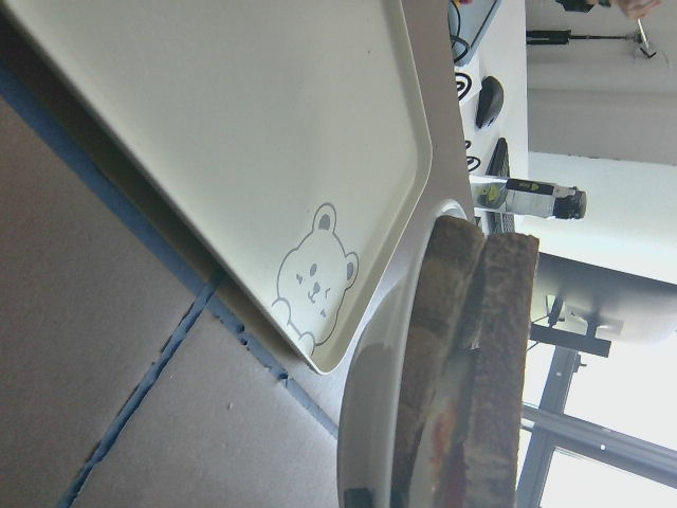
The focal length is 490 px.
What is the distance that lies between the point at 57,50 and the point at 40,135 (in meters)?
0.034

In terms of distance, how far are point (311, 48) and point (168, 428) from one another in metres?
0.260

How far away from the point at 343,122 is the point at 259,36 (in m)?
0.112

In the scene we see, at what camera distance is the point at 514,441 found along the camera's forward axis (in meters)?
0.138

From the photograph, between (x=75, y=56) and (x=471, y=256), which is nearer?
(x=471, y=256)

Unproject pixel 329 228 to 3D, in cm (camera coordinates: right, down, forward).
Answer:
(-0.8, -2.4, 40.2)

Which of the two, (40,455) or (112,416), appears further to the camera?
(112,416)

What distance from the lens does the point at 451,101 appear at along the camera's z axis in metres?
0.584

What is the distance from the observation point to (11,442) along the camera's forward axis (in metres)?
0.211

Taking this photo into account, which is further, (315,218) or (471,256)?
(315,218)

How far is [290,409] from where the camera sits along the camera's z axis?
0.406 metres

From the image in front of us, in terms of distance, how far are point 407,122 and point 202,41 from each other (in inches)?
10.77

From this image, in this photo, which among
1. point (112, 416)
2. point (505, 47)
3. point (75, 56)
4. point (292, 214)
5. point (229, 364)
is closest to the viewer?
point (75, 56)

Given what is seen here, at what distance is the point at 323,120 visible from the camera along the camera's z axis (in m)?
0.363

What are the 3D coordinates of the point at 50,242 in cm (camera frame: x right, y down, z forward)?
(-12.3, -0.6, 20.9)

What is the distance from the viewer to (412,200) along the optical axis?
0.528 metres

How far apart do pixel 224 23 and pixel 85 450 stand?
232mm

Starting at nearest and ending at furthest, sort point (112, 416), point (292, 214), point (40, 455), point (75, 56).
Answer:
point (75, 56) < point (40, 455) < point (112, 416) < point (292, 214)

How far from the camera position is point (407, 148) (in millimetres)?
503

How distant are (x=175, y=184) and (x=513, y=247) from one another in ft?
0.565

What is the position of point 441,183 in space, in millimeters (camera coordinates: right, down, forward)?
(128, -91, 613)

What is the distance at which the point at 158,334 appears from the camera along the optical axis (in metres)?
0.270

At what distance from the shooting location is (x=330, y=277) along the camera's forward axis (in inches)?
16.53
